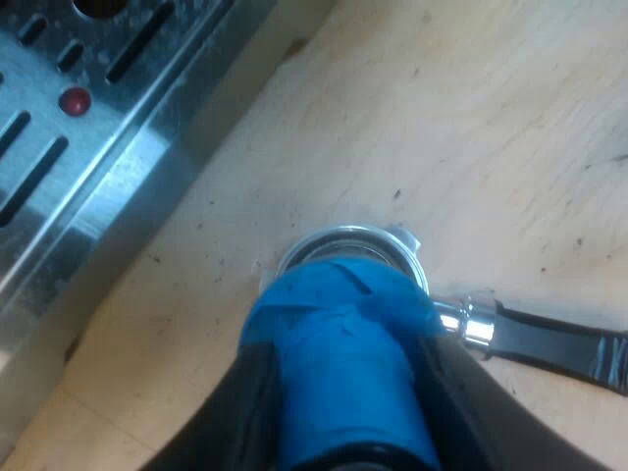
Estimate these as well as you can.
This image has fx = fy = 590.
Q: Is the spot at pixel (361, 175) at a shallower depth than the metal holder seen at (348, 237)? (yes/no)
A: No.
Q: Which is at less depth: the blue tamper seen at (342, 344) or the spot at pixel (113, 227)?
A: The nearer one is the blue tamper seen at (342, 344).
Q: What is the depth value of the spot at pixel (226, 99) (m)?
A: Looks like 0.224 meters.
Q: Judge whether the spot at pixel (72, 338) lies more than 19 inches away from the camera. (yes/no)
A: No.
